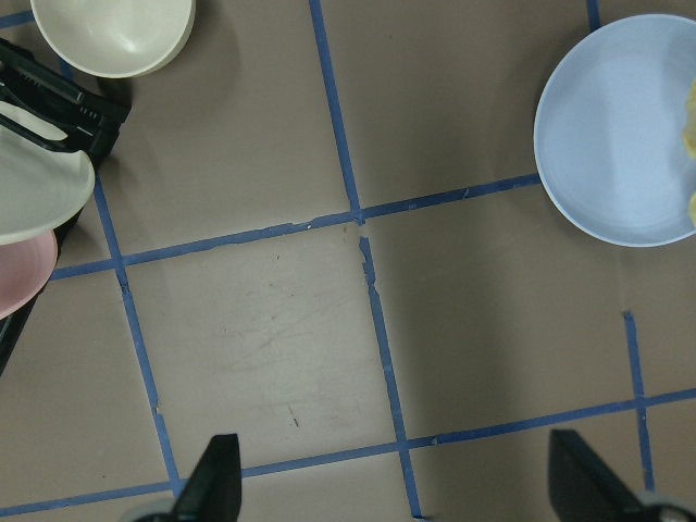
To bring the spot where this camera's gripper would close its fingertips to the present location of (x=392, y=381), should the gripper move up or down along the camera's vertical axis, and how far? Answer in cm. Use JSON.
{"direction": "down", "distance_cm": 6.2}

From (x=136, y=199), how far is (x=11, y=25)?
19.6 centimetres

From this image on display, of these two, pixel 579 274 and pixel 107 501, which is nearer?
pixel 579 274

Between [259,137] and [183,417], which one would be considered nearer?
[259,137]

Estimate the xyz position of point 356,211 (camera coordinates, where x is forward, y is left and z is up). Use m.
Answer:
(0.485, -0.005, 0.050)

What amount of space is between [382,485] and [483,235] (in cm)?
27.8

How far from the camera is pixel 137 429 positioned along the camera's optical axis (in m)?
0.523

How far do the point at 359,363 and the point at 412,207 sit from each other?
0.165m

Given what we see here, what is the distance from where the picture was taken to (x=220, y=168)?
48.2cm

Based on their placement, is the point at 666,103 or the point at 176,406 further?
the point at 176,406

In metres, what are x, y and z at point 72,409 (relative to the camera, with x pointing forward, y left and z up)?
(0.522, 0.289, -0.152)

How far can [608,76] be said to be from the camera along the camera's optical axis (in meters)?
0.456

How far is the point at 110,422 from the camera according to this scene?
1.715 feet

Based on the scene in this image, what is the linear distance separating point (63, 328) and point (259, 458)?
239 millimetres

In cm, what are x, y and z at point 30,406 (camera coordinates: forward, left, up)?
(52.2, 33.2, -14.9)

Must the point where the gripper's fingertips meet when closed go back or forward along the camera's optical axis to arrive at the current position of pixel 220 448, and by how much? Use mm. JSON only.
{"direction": "back", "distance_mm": 24}

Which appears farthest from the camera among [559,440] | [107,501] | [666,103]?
[107,501]

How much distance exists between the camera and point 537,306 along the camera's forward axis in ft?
1.619

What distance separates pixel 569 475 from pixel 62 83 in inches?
18.09

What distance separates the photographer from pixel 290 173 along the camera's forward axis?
0.481 meters

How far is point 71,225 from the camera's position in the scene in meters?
0.492

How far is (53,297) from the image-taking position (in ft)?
1.656

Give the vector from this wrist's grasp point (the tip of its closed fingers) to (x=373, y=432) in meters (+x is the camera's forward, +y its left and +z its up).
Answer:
(0.356, -0.011, -0.116)

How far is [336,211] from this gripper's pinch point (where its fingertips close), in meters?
0.343

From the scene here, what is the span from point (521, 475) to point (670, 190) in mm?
316

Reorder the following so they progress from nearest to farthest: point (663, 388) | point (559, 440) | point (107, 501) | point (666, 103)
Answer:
point (559, 440)
point (666, 103)
point (663, 388)
point (107, 501)

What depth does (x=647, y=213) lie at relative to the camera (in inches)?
18.54
